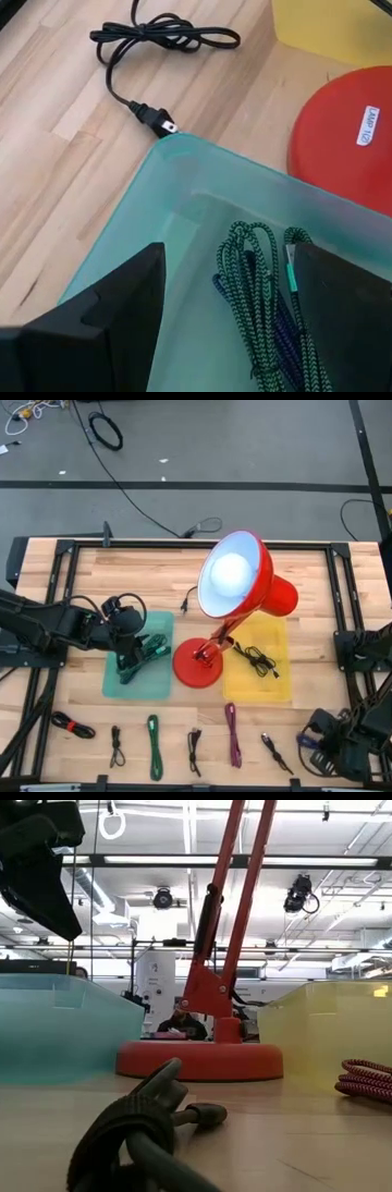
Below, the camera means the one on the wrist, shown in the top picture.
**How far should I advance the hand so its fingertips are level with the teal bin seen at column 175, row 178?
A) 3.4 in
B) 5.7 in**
B

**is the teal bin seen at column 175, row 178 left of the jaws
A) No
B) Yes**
B

